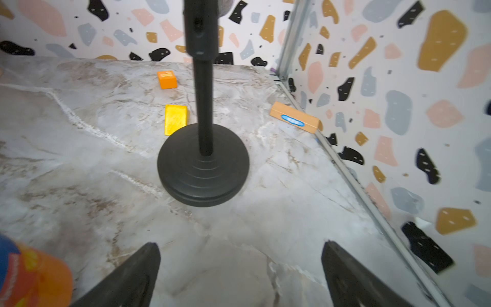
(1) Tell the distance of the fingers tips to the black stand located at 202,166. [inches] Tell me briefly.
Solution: roughly 4.6 inches
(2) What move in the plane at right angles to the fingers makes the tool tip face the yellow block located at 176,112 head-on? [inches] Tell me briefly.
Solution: Approximately 3.8 inches left and 1.0 inches up.
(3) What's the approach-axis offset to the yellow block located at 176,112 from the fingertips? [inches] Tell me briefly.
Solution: Roughly 7.2 inches ahead of the tips.
